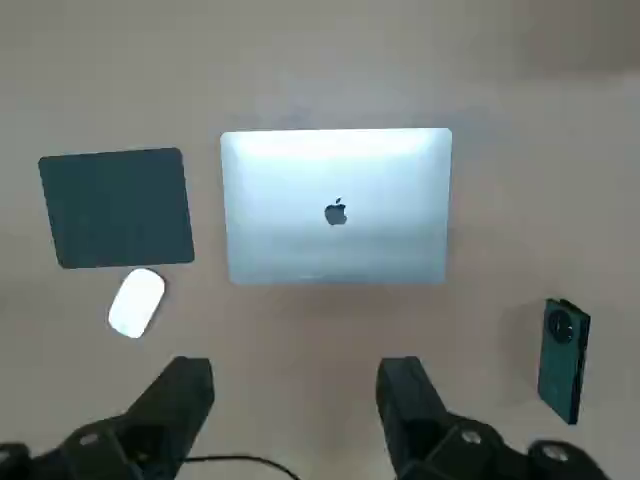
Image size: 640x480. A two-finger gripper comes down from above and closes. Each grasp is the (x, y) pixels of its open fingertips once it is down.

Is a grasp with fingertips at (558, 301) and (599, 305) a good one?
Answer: No

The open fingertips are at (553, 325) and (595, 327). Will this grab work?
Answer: No

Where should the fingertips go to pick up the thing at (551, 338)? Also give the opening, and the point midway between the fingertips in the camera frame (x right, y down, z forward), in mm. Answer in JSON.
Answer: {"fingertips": [[540, 380], [584, 381]], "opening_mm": 62, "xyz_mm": [338, 193, 541]}

